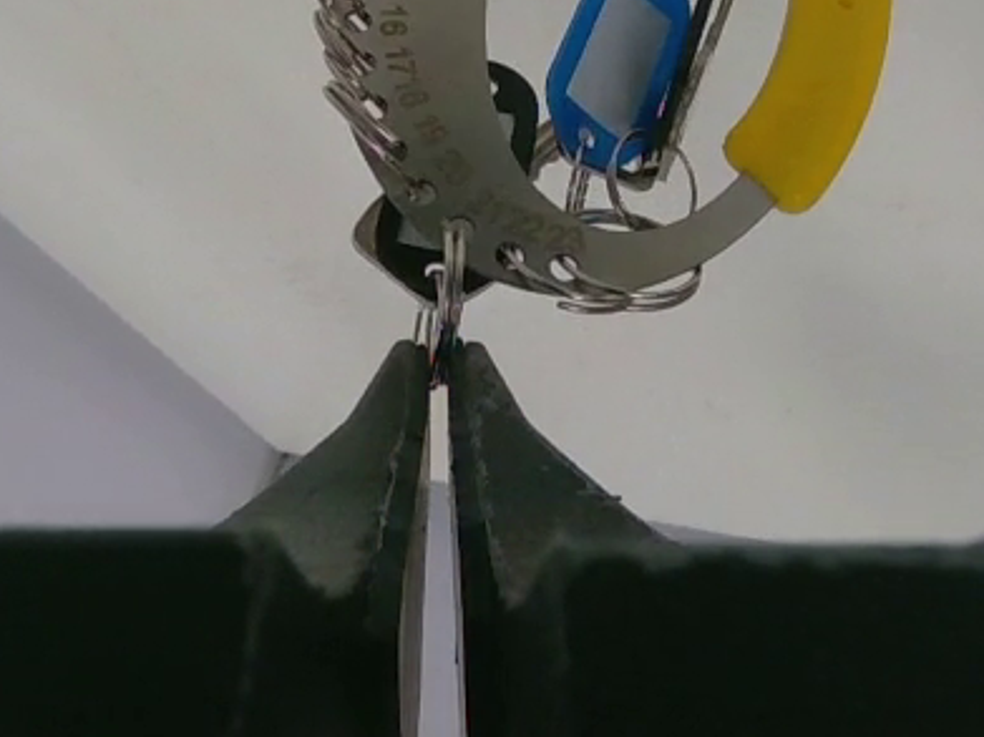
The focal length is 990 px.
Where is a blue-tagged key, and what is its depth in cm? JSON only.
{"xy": [627, 33], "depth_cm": 16.9}
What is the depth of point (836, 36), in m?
0.167
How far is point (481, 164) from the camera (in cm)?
15.1
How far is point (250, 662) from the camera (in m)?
0.033
